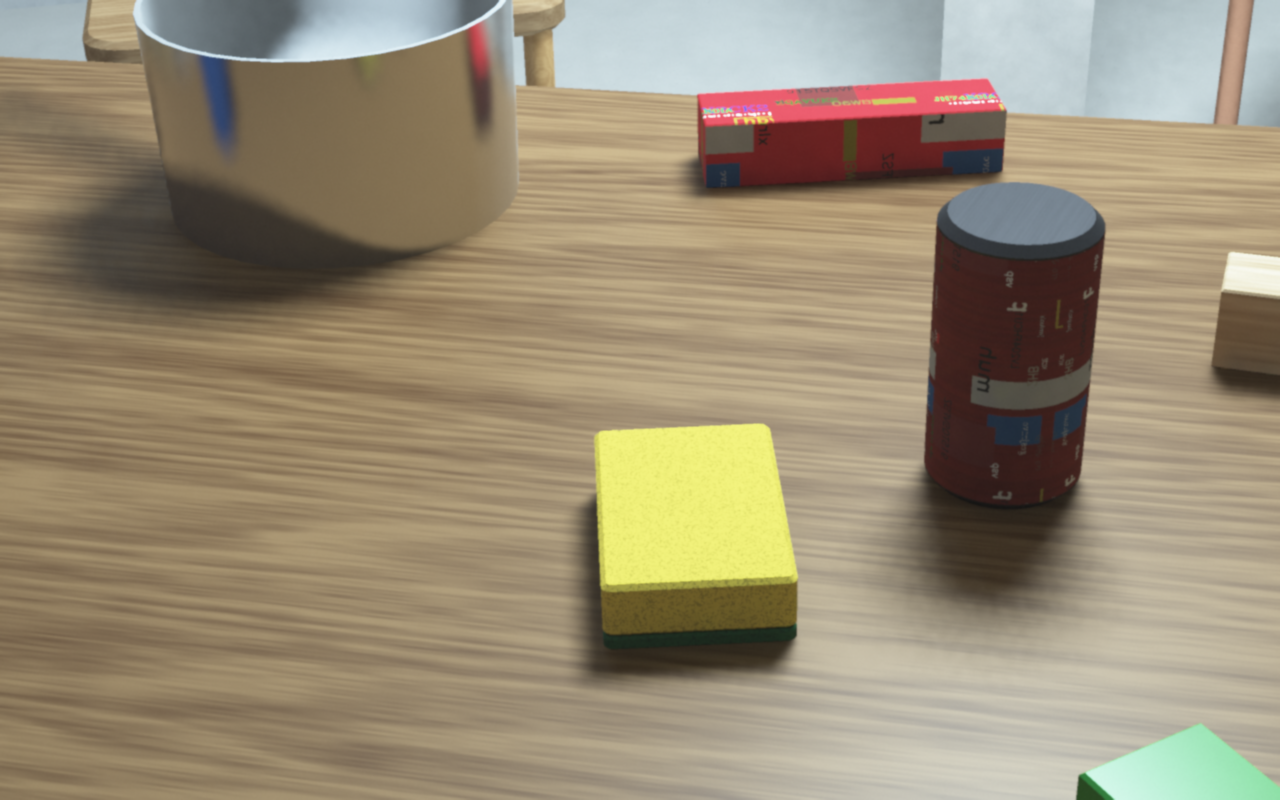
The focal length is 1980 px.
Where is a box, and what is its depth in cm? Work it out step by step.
Pixel: (850, 133)
Edges: (698, 141), (1005, 124)
Span in pixels = √((1005 − 698)² + (141 − 124)²) = 307 px
Real span ≈ 17.0 cm
Distance from the camera = focal length × real span / span in pixels = 1980 × 17.0 / 307 = 109.6 cm
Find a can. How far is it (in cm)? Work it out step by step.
Pixel: (1012, 343)
Edges: (992, 507), (1025, 183)
Span in pixels = √((1025 − 992)² + (507 − 183)²) = 326 px
Real span ≈ 13.3 cm
Distance from the camera = focal length × real span / span in pixels = 1980 × 13.3 / 326 = 80.8 cm
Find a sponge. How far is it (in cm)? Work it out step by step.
Pixel: (693, 538)
Edges: (599, 540), (788, 531)
Span in pixels = √((788 − 599)² + (540 − 531)²) = 189 px
Real span ≈ 7.3 cm
Distance from the camera = focal length × real span / span in pixels = 1980 × 7.3 / 189 = 76.5 cm
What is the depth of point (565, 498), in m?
0.839
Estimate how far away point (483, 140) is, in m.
1.045
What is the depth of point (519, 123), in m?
1.192
